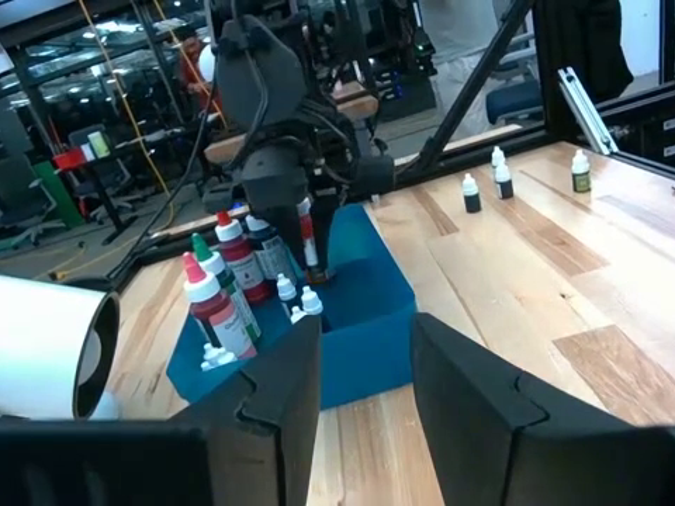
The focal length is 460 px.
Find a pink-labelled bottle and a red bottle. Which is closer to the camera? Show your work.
Pink-labelled bottle: at (221, 322), depth ~ 37.8 cm
Red bottle: at (236, 253), depth ~ 47.8 cm
Compare the depths: 37.8 < 47.8
Answer: pink-labelled bottle
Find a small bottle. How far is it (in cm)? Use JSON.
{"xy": [468, 187], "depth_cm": 57.7}
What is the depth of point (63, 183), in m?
3.671
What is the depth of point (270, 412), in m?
0.062
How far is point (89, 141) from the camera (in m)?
3.411
